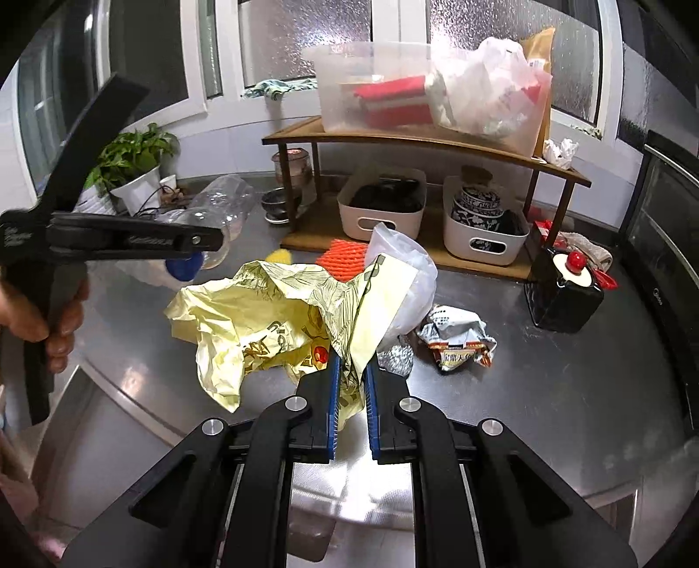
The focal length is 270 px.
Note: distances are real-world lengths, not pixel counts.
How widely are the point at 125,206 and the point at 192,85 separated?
49.5 centimetres

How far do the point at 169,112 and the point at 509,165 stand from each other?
35.20 inches

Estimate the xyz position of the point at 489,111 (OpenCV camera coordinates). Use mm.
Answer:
(179, -224, 253)

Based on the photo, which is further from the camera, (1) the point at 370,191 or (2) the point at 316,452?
(1) the point at 370,191

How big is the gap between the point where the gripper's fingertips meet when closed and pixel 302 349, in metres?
0.025

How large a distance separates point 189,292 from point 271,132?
555mm

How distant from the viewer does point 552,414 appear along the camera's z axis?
21.2cm

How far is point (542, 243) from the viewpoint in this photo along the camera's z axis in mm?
422

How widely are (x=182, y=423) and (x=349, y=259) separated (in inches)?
11.37

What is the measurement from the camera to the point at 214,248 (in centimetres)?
18.5

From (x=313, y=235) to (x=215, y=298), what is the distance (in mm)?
344

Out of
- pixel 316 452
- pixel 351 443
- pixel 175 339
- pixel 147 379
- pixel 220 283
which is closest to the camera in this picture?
pixel 316 452

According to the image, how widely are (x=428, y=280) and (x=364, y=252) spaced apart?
12.6 cm

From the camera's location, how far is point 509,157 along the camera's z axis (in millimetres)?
259

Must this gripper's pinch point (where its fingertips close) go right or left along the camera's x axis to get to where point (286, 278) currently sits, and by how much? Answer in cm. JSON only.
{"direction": "left", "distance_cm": 3.1}

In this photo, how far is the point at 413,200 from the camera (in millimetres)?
501

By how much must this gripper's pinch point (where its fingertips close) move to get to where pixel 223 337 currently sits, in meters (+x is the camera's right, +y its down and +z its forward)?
(-0.067, -0.010, 0.000)

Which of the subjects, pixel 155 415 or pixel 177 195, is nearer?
pixel 155 415

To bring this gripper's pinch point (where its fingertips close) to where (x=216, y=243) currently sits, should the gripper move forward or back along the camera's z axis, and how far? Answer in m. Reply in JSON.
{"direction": "forward", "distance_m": 0.056}

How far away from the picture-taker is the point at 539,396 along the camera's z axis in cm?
23.2

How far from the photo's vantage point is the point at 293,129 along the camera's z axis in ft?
1.181

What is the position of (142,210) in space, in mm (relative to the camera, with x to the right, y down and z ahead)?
(-641, -238, 627)

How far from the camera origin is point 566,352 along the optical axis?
0.877ft

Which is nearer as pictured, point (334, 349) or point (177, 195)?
point (334, 349)

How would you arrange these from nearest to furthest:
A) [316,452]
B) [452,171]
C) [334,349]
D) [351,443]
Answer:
[316,452], [334,349], [351,443], [452,171]

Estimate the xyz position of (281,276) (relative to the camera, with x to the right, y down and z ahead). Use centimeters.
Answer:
(-3.3, -0.5, 12.8)

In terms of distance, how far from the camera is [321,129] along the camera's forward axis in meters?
0.349
